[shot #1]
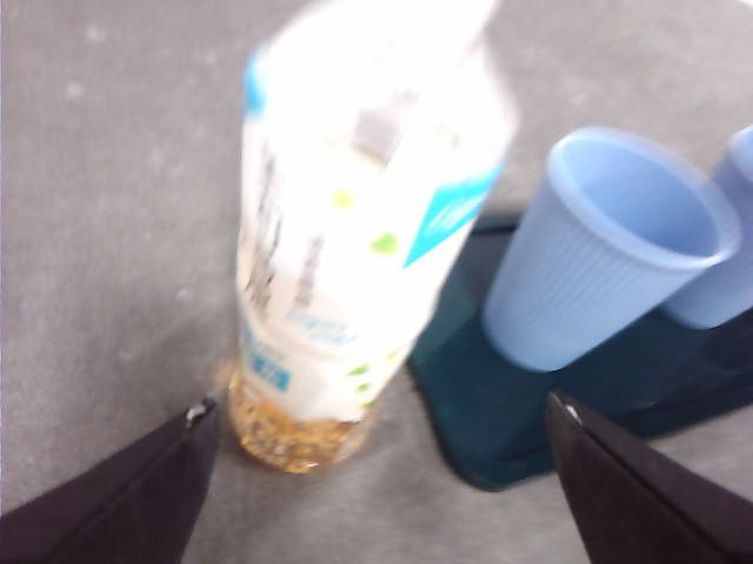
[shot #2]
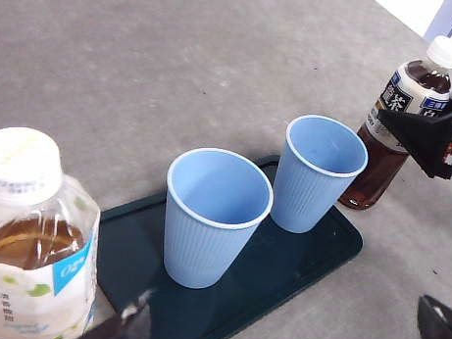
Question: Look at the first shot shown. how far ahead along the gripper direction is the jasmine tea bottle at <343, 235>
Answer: 9mm

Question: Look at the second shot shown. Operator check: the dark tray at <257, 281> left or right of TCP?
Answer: left

